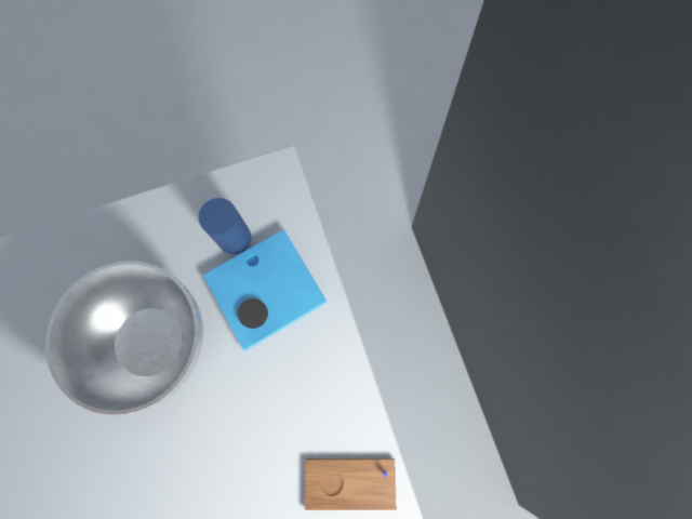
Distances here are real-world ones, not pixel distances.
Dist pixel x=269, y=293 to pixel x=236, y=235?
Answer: roughly 9 cm
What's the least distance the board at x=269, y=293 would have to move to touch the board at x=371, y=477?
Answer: roughly 15 cm
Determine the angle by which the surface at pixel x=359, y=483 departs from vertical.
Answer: roughly 90°
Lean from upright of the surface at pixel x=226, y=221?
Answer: roughly 90°
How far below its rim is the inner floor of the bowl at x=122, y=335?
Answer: roughly 8 cm
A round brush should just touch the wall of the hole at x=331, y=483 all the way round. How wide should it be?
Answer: roughly 3 cm
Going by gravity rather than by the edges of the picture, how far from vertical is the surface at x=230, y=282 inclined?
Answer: roughly 90°
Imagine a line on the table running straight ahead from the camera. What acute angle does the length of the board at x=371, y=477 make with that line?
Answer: roughly 86°
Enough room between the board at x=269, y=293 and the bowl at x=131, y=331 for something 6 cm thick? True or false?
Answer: false
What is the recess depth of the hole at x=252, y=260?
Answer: roughly 1 cm
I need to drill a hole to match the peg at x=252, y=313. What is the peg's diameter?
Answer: roughly 4 cm
